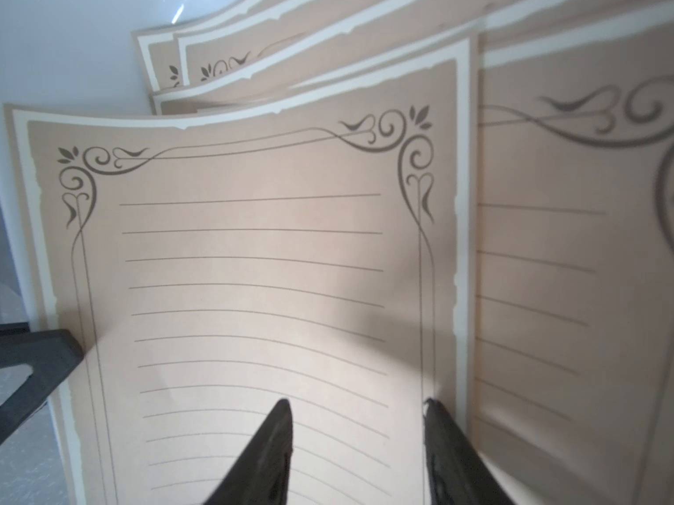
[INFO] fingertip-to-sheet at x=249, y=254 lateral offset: Left by 4.8 centimetres
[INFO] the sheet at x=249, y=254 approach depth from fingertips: 5.2 centimetres
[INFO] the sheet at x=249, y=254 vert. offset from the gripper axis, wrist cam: Up by 2.5 centimetres
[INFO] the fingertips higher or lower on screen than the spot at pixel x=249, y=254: Lower
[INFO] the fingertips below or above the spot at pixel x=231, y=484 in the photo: Above
